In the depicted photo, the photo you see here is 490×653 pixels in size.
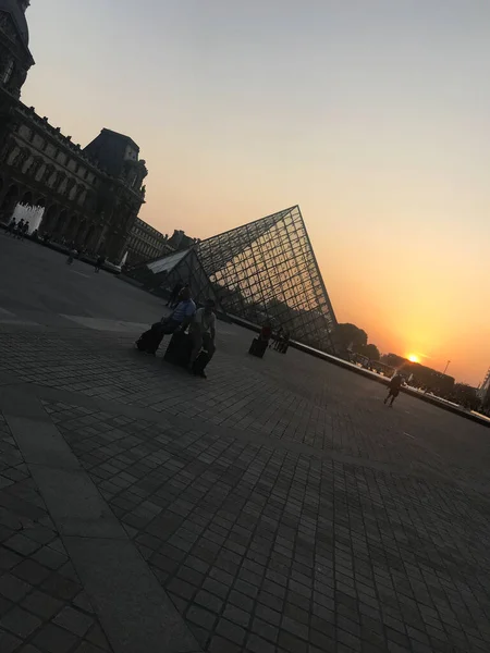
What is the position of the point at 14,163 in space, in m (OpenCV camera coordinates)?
(-25.77, -18.21, 52.38)

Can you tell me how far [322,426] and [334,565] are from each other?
564cm

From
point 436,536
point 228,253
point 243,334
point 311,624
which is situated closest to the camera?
point 311,624

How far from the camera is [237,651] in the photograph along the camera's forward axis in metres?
2.44

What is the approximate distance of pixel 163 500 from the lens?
3770 millimetres

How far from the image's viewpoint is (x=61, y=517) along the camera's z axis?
117 inches

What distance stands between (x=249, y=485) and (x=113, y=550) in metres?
2.12

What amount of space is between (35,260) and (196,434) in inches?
728

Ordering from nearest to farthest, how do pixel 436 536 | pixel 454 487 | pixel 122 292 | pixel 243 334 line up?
pixel 436 536
pixel 454 487
pixel 122 292
pixel 243 334

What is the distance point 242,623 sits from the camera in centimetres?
268

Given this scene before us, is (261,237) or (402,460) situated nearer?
(402,460)

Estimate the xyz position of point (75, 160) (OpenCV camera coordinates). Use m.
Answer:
(-23.81, -23.35, 65.81)

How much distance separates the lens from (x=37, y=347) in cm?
690

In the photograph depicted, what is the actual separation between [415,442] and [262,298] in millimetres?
36051

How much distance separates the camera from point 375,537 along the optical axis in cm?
477

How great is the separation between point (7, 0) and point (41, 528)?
63.0 metres

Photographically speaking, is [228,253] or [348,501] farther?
[228,253]

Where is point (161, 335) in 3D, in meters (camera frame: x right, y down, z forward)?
(-1.75, 0.19, 9.85)

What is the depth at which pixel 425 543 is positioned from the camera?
5.14m

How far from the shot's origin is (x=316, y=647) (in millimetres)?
2717

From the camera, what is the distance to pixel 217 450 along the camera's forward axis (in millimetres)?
5484

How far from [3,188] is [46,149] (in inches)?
399

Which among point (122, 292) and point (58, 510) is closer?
point (58, 510)
